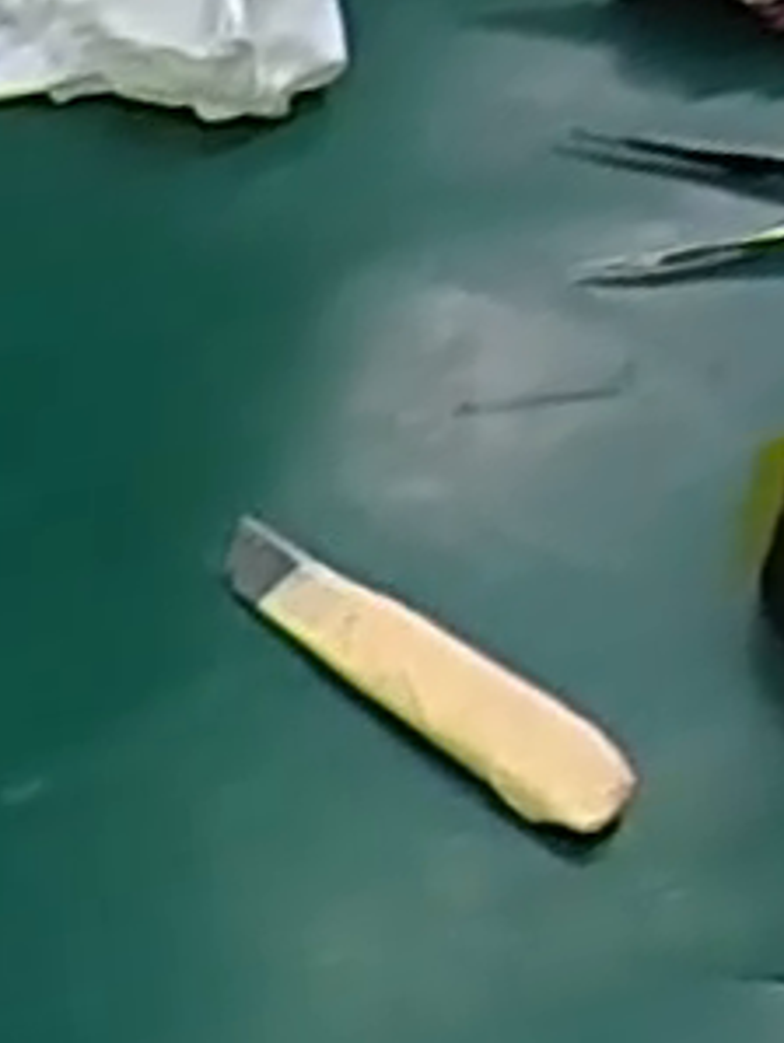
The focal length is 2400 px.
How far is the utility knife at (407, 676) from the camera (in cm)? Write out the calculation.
Edges: (228, 550), (621, 813)
True span across the view ~ 9.4 cm
Apparent span = sqrt((621 - 228)**2 + (813 - 550)**2) = 473 px
Depth = focal length * true span / apparent span = 2400 * 9.4 / 473 = 47.7 cm
